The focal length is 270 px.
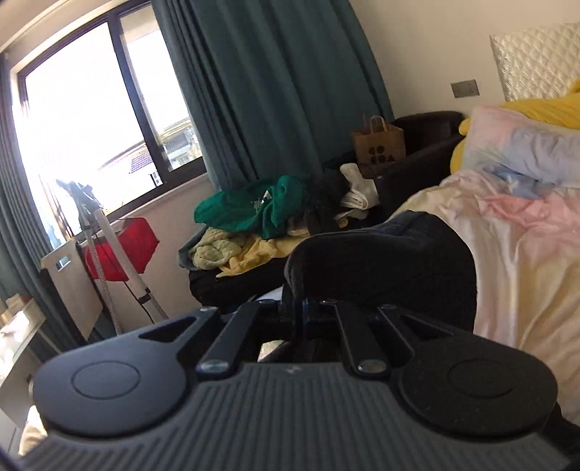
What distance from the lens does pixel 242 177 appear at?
144.5cm

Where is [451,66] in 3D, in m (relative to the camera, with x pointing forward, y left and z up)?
(1.056, -0.823, 0.830)

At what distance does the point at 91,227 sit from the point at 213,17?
1305 millimetres

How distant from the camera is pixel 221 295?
1.048 meters

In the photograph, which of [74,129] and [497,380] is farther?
[74,129]

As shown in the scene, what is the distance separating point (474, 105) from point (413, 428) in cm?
151.2

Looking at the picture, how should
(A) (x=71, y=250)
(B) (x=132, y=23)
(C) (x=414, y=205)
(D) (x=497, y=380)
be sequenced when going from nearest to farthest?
1. (D) (x=497, y=380)
2. (C) (x=414, y=205)
3. (A) (x=71, y=250)
4. (B) (x=132, y=23)

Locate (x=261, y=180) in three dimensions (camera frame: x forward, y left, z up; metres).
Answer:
(1.442, 0.181, 0.242)

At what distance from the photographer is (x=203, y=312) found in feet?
0.280

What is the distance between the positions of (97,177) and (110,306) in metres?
1.020

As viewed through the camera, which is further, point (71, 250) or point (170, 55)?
point (170, 55)

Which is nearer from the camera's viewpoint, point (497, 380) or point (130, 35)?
point (497, 380)

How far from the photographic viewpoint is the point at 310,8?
4.399ft

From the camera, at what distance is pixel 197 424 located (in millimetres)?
37

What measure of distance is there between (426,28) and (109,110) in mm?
1966

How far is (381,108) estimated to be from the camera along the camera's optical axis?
166.1cm

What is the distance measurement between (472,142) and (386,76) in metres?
1.098

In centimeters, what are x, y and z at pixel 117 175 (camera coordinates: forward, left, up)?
(146.1, 114.5, 31.8)

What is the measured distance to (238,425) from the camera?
3.8cm

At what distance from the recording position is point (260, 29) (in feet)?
4.179

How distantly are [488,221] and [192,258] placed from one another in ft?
4.036

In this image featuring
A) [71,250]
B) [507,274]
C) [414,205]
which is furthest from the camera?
[71,250]

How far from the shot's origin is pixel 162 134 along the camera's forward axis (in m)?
1.469
